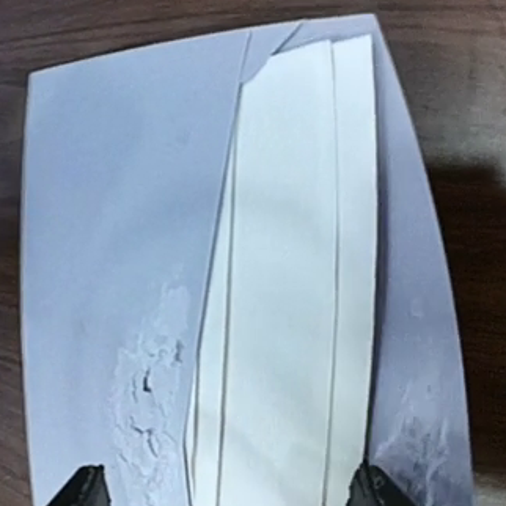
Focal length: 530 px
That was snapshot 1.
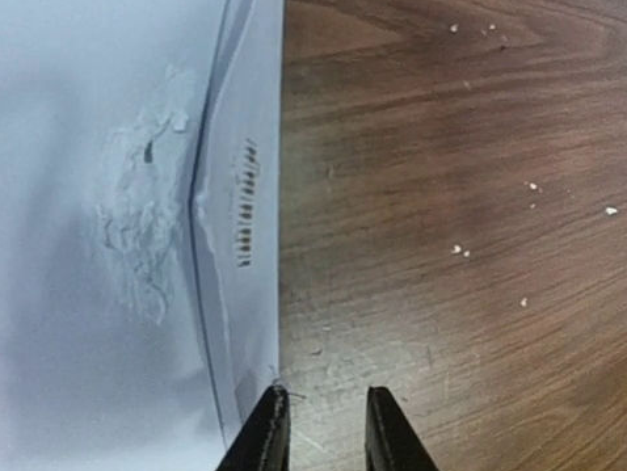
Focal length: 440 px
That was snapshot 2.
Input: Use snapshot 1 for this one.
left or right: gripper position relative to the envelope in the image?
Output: Right
